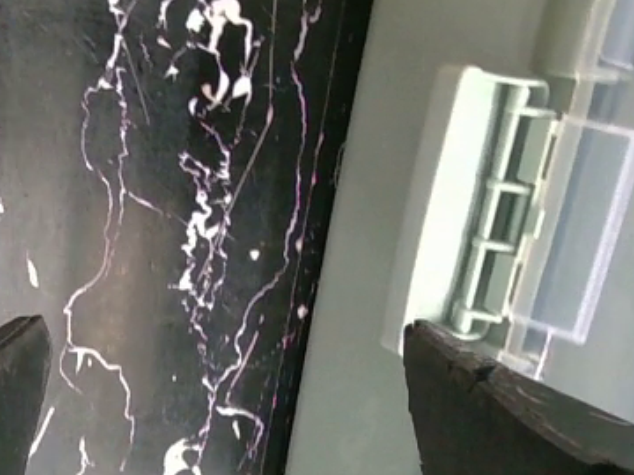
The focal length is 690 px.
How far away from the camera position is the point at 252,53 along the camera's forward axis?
269 millimetres

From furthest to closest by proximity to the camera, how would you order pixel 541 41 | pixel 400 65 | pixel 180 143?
pixel 400 65
pixel 180 143
pixel 541 41

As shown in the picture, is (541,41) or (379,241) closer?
(541,41)

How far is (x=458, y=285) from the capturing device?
23.6cm

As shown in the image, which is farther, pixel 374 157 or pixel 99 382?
pixel 374 157

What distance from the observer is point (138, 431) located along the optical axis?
0.929 feet

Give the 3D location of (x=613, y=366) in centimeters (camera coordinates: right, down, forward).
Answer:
(10.1, 4.5, 24.8)

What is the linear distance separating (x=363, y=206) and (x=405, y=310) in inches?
3.47

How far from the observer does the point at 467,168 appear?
22.1cm

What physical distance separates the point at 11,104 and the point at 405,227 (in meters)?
0.130

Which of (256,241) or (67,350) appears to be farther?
(256,241)

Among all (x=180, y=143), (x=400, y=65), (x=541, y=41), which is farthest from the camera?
(x=400, y=65)

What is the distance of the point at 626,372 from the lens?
24.7cm

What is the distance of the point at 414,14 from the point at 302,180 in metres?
0.083

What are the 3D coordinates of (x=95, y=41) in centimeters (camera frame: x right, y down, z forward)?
(-7.3, -6.5, 22.1)

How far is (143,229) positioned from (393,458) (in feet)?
0.468

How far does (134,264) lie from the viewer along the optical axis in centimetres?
25.7

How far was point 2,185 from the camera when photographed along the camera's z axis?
8.32 inches

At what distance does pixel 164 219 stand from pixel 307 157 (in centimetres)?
7.6

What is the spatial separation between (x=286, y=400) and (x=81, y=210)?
160mm

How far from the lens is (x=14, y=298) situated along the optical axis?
225 mm

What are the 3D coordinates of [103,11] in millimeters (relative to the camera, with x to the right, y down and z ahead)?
(-70, -75, 219)

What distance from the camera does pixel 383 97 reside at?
11.46 inches
